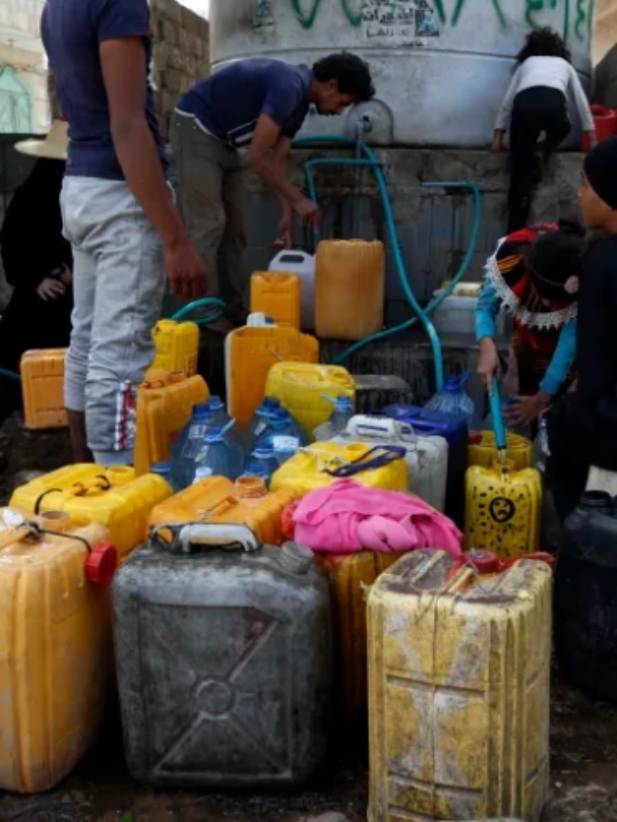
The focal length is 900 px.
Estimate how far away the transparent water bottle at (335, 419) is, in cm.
346.3
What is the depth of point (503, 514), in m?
3.273
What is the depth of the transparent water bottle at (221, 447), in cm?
333.4
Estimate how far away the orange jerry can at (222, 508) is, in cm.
235.7
